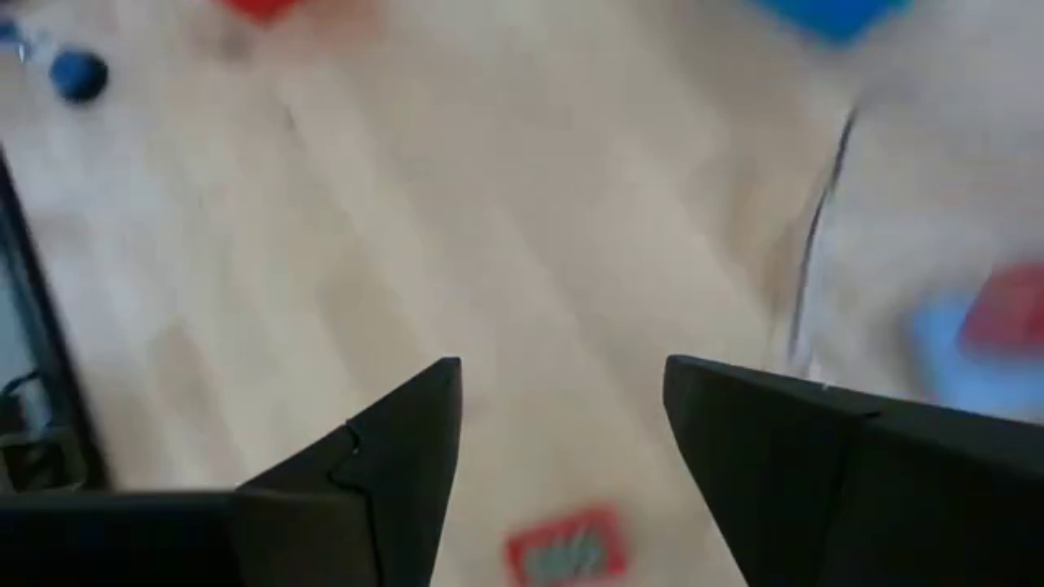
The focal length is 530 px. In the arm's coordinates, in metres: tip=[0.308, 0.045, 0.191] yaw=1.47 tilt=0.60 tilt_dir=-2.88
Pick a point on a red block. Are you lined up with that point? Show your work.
Red block: at (563, 553)
Going straight down, the gripper lands at: (623, 390)
Error right in the picture ~ -0.034 m
Error up in the picture ~ -0.088 m
Picture right, in the arm's axes = (cos(yaw), sin(yaw)) = (cos(1.47), sin(1.47)) = (0.101, 0.995)
Picture up, in the arm's axes = (-sin(yaw), cos(yaw)) = (-0.995, 0.101)
Move = error right * picture right + error up * picture up = -0.034 * (0.101, 0.995) + (-0.088) * (-0.995, 0.101) = (0.084, -0.043) m
Goal = tip + move = (0.308, 0.045) + (0.084, -0.043) = (0.392, 0.002) m
Length of the move = sqrt(0.084**2 + (-0.043)**2) = 0.094 m
Lined up (within 0.02 m)? 0.094 >= 0.02, so no
